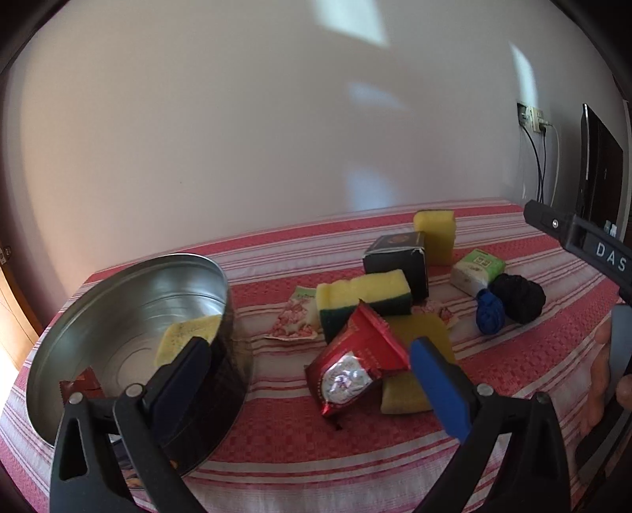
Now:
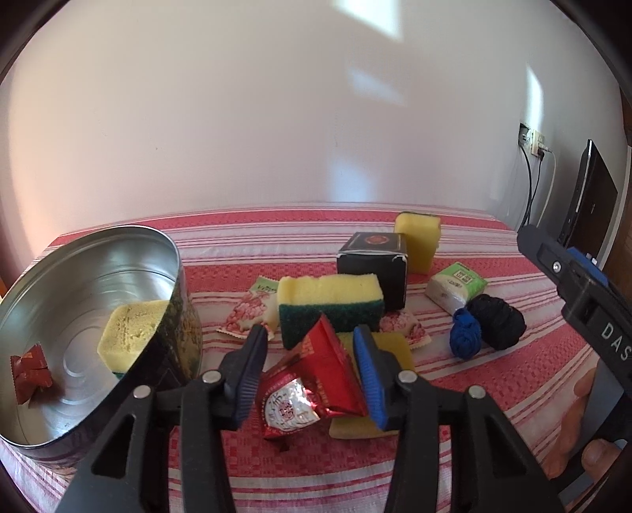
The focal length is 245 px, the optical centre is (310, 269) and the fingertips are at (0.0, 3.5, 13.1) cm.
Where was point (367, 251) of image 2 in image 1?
[389, 249]
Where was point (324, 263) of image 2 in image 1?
[355, 268]
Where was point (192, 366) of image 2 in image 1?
[246, 369]
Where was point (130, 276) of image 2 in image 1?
[176, 300]
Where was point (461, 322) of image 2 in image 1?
[484, 301]
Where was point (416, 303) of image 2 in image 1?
[442, 292]
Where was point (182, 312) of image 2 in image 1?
[234, 323]
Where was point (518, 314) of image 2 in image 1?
[536, 286]
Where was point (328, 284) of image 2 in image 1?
[360, 285]
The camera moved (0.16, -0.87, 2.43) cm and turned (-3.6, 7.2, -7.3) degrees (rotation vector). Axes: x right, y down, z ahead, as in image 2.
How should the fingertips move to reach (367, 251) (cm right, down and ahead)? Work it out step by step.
Match in image 1: (389, 249)
Lens distortion: small
With the camera's turn undone = (389, 249) rotated by (3.6, -7.2, 7.3) degrees = (359, 242)
Disparity in y = 242 − 251 = -9 px, too small to triangulate
Estimated depth ≈ 18.1 cm
Right of the camera = (x − centre x) × depth / focal length = (367 − 310) × 18.1 / 245 = 4.2 cm
Down from the camera = (y − centre y) × depth / focal length = (251 − 269) × 18.1 / 245 = -1.3 cm
From the fingertips = (right, down, depth) − fingertips = (4.2, -1.3, 18.1) − (0.0, 3.5, 13.1) = (4.2, -4.8, 5.0) cm
Between the fingers? no
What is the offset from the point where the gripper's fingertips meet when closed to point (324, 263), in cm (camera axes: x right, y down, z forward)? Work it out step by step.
Match in image 1: (355, 268)
Lens distortion: small
With the camera's turn undone = (355, 268) rotated by (3.6, -7.2, 7.3) degrees = (325, 256)
Disparity in y = 256 − 263 = -7 px, too small to triangulate
Estimated depth ≈ 28.0 cm
Right of the camera = (x − centre x) × depth / focal length = (324 − 310) × 28.0 / 245 = 1.6 cm
Down from the camera = (y − centre y) × depth / focal length = (263 − 269) × 28.0 / 245 = -0.7 cm
From the fingertips = (right, down, depth) − fingertips = (1.6, -0.7, 28.0) − (0.0, 3.5, 13.1) = (1.6, -4.2, 14.9) cm
Between the fingers? no
